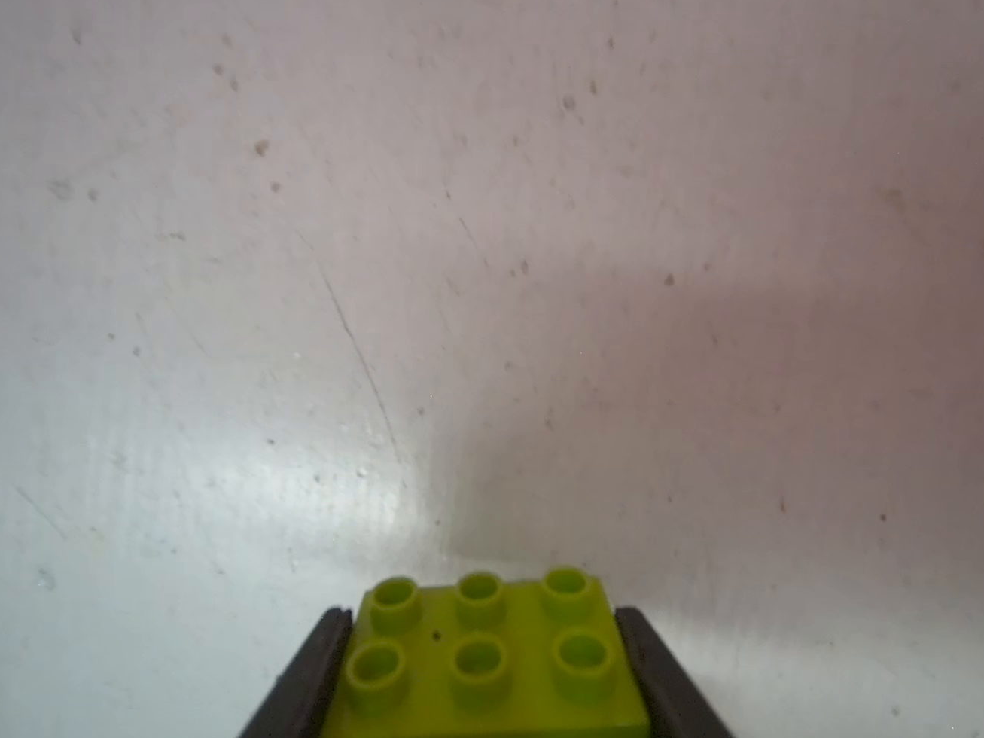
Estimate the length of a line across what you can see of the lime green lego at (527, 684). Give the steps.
Actual size ≈ 4.2 cm
Opposite edges: (337, 684), (635, 684)
Apparent size = 635 − 337 = 298 px
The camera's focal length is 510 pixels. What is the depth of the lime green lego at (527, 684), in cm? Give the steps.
Distance from the camera = focal length × actual size / apparent size = 510 × 4.2 / 298 = 7.2 cm
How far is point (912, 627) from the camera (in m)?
0.122
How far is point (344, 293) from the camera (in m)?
0.126
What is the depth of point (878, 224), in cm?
11.3
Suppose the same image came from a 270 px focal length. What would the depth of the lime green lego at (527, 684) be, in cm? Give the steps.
Distance from the camera = focal length × actual size / apparent size = 270 × 4.2 / 298 = 3.8 cm
